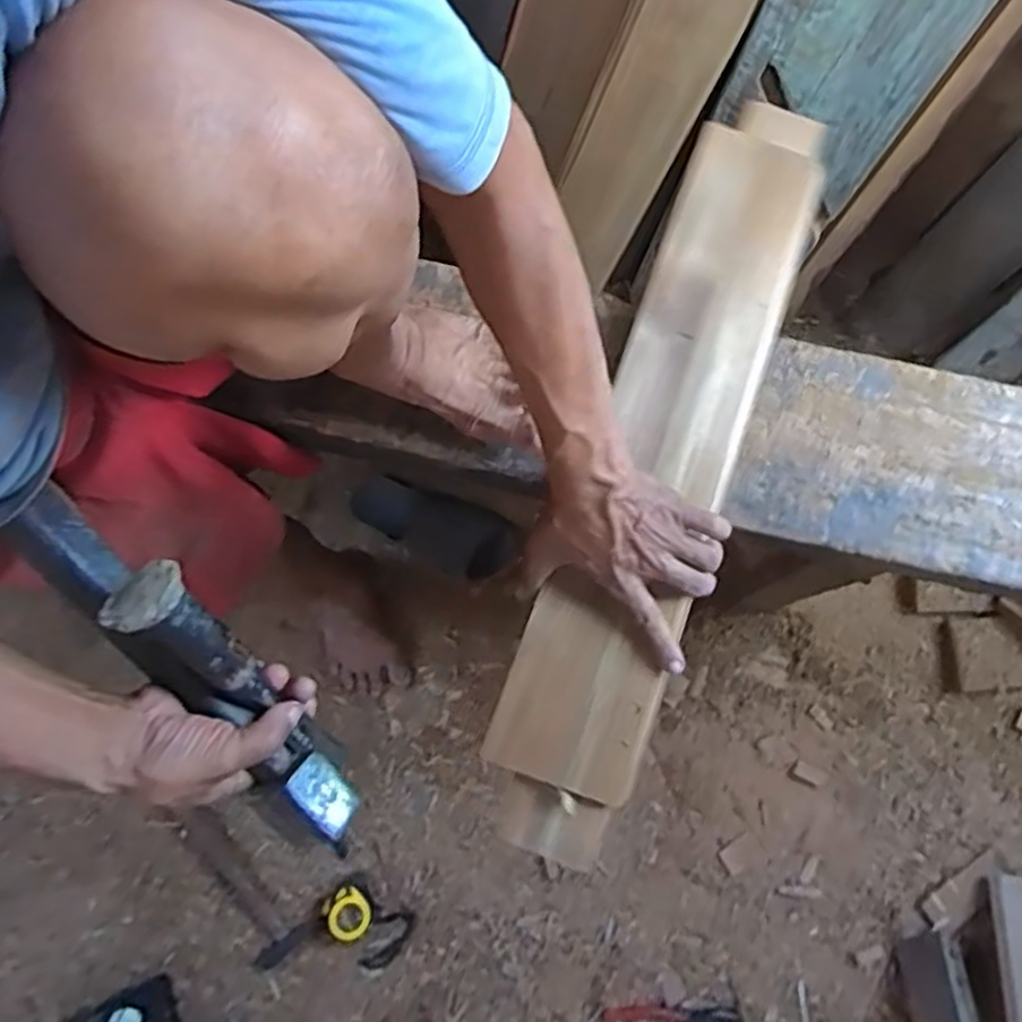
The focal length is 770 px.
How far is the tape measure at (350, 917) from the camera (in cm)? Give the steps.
Edges: (349, 883), (349, 945)
Physical size ≈ 8.8 cm
Apparent size = 945 − 883 = 62 px
Distance from the camera = focal length × physical size / apparent size = 770 × 8.8 / 62 = 109.3 cm
